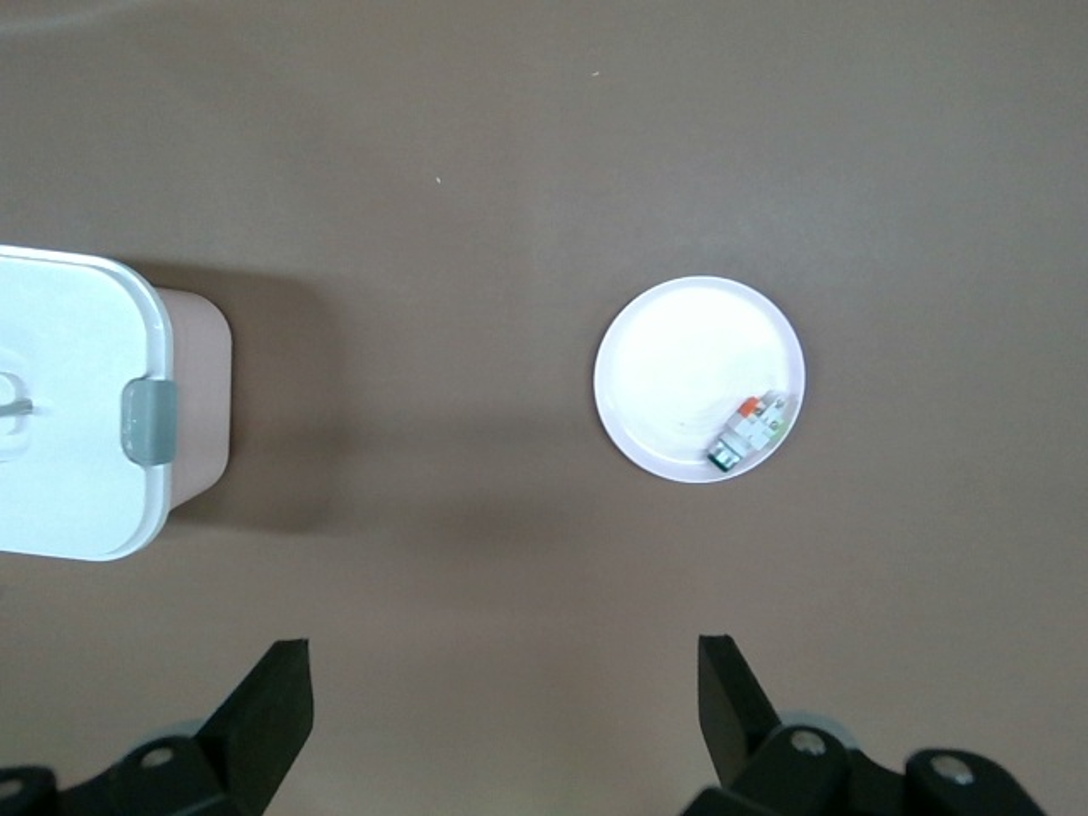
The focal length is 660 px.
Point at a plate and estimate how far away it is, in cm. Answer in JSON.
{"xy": [701, 344], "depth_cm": 59.6}
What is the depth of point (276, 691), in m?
0.130
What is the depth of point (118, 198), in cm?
63.2
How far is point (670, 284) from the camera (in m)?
0.581
